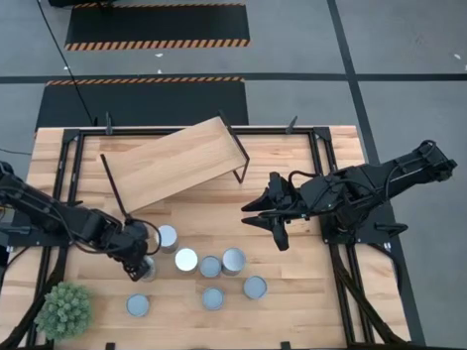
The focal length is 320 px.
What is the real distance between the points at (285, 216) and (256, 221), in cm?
6.3
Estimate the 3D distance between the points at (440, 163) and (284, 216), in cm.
33.9
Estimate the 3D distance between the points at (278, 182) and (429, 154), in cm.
32.9
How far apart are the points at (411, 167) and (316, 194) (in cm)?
23.9
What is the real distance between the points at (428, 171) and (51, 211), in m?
0.80
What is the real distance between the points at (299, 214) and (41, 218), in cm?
67.9
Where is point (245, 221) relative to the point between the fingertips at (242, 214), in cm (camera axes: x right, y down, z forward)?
0.4, 1.4, -1.8
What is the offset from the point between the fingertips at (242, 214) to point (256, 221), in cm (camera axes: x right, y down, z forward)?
2.5, 1.1, -3.8
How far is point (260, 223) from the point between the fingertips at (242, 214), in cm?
5.0
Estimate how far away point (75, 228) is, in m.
0.67
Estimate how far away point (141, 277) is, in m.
0.79
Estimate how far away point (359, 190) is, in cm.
61.6
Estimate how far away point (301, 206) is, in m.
0.65
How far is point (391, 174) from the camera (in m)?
0.64
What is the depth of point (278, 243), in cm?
63.6
